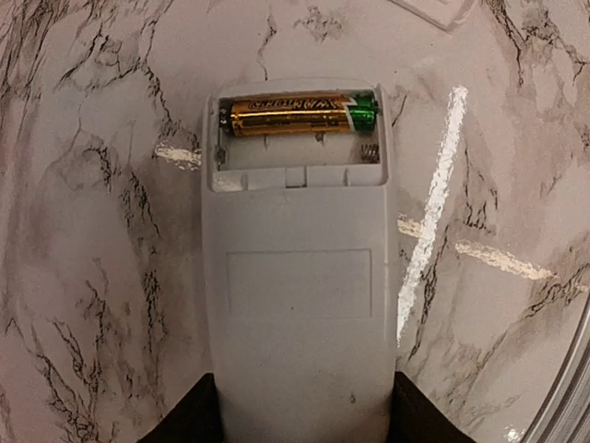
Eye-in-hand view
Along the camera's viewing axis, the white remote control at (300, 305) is 3 inches out.
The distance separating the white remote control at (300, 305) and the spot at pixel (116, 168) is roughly 3 inches.
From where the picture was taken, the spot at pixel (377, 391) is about 3 inches away.
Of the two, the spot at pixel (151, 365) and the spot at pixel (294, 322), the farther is the spot at pixel (151, 365).
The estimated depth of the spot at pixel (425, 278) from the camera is 4 inches.
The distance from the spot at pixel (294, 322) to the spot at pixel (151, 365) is 3 inches.
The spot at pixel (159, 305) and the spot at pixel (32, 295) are 3 inches apart.
